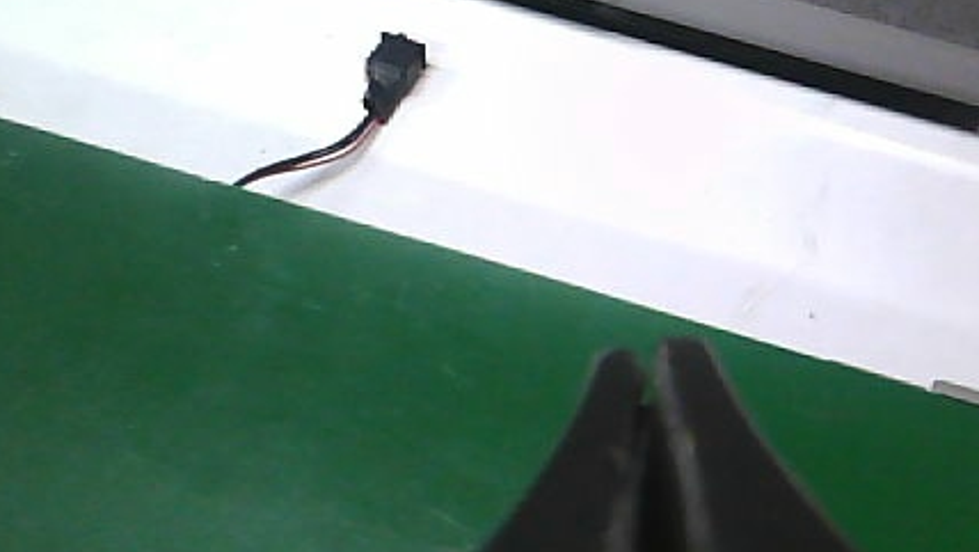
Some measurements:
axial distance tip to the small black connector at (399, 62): 15 in
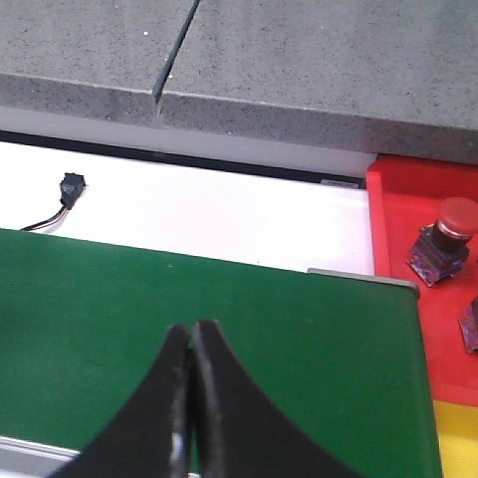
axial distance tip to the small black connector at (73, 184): 15 in
